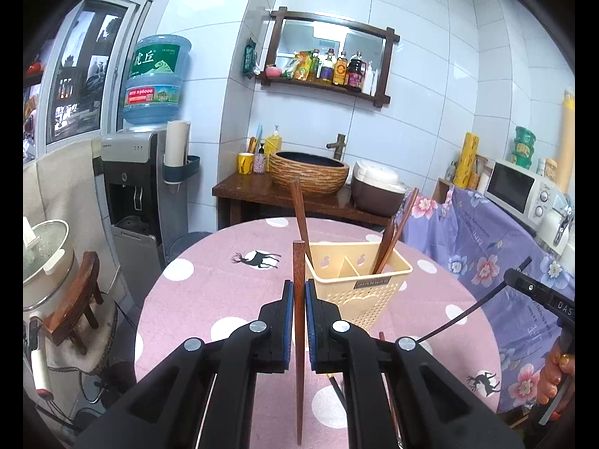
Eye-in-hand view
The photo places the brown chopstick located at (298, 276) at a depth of 11.2 centimeters.
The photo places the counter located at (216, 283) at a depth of 37.8 centimeters.
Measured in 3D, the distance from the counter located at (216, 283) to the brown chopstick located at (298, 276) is 32.0 centimeters.
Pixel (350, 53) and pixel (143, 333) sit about 143.1 centimeters from each other.
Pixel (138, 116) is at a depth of 53.4 centimeters.
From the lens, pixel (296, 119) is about 110.1 centimeters away.
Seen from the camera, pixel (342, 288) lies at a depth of 22.2 centimeters.
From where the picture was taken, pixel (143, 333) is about 23.7 centimeters away.
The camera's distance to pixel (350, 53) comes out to 86.0 centimeters.
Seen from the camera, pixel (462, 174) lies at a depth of 96.3 centimeters.
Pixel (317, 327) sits 7.9 centimeters from the camera.
